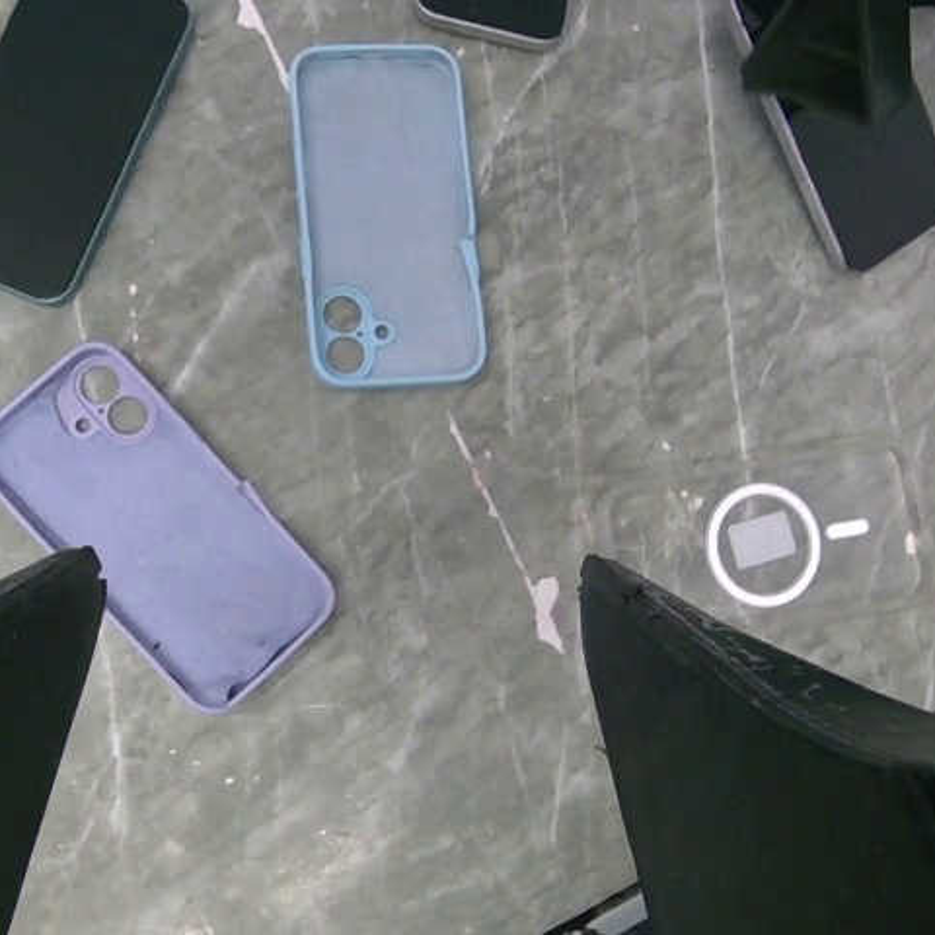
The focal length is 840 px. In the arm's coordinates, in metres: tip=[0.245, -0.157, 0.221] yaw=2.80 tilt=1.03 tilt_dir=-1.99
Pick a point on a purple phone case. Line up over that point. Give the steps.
Purple phone case: pixel (160, 526)
Where the gripper would land: (293, 579)
Error right in the image ≈ -0.055 m
Error up in the image ≈ 0.022 m
Image right, in the arm's axes = (cos(yaw), sin(yaw)) = (cos(2.80), sin(2.80)) = (-0.942, 0.335)
Image up, in the arm's axes = (-sin(yaw), cos(yaw)) = (-0.335, -0.942)
Move = error right × image right + error up × image up = -0.055 × (-0.942, 0.335) + 0.022 × (-0.335, -0.942) = (0.044, -0.039) m
Target = tip + move = (0.245, -0.157) + (0.044, -0.039) = (0.289, -0.196) m
Distance to move = √(0.044² + (-0.039)²) = 0.059 m
Lined up before moving (within 0.02 m)? 0.059 ≥ 0.02, so no
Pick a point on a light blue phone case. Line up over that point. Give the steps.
Light blue phone case: pixel (388, 207)
Where the gripper would land: (293, 579)
Error right in the image ≈ 0.038 m
Error up in the image ≈ 0.163 m
Image right, in the arm's axes = (cos(yaw), sin(yaw)) = (cos(2.80), sin(2.80)) = (-0.942, 0.335)
Image up, in the arm's axes = (-sin(yaw), cos(yaw)) = (-0.335, -0.942)
Move = error right × image right + error up × image up = 0.038 × (-0.942, 0.335) + 0.163 × (-0.335, -0.942) = (-0.090, -0.141) m
Target = tip + move = (0.245, -0.157) + (-0.090, -0.141) = (0.155, -0.298) m
Distance to move = √((-0.090)² + (-0.141)²) = 0.167 m
Lined up before moving (within 0.02 m)? 0.167 ≥ 0.02, so no
